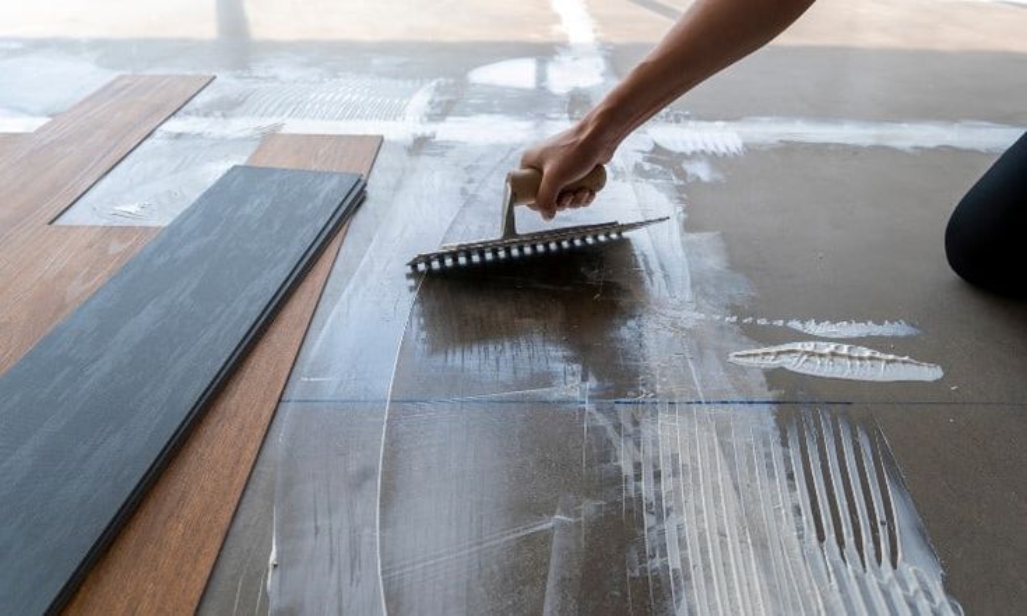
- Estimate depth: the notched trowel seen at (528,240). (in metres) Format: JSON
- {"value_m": 1.146}
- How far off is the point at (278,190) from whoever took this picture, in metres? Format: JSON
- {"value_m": 1.261}
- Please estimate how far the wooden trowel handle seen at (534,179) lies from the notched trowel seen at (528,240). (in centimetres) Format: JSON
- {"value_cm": 8.8}
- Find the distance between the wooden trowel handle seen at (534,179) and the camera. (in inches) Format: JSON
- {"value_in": 42.7}
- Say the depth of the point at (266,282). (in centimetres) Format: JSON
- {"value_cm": 109.1}
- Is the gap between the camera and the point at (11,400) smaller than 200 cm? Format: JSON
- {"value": true}
